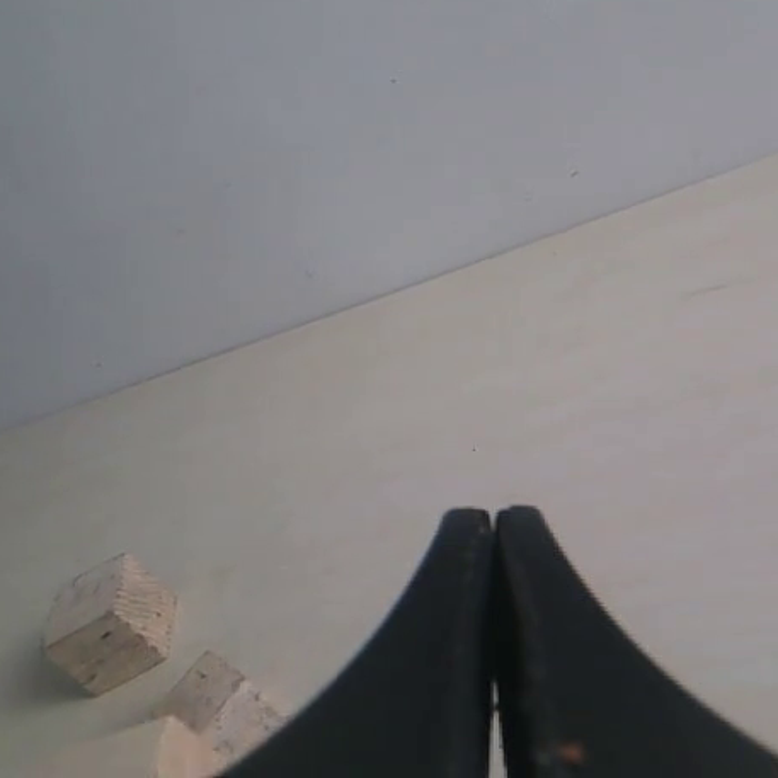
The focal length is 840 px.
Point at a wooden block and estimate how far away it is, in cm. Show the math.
Location: (113, 617)
Opposite edges: (65, 585), (154, 664)
Apparent span = √((154 - 65)² + (664 - 585)²) = 119 px
Physical span ≈ 7.1 cm
Distance = focal length × physical span / apparent span = 840 × 7.1 / 119 = 50.1 cm
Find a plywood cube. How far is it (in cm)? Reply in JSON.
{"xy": [162, 748], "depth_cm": 34.5}
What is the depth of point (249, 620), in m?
0.483
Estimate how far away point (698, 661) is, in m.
0.342
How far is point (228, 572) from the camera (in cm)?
52.6
